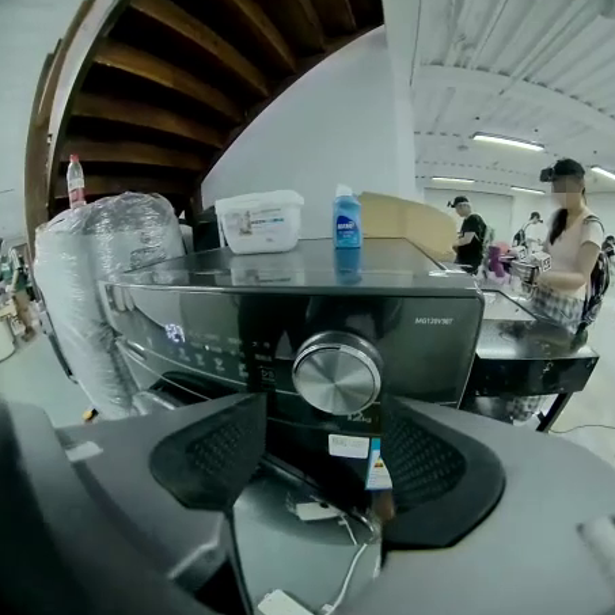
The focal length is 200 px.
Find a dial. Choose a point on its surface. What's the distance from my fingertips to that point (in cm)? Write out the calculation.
Where the fingertips would meet: at (314, 395), depth ≈ 10.7 cm
Dial: at (337, 371), depth ≈ 13.3 cm
Ahead = object depth - fingertip depth = 13.3 - 10.7 = 2.6 cm
Right of the fingertips ≈ 1.4 cm
Down from the fingertips ≈ -0.4 cm
Distance = √(ahead² + right² + down²) = √(2.6² + 1.4² + (-0.4)²) = 3.0 cm
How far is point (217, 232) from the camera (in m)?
1.124
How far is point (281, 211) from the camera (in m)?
0.332
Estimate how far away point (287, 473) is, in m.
0.170
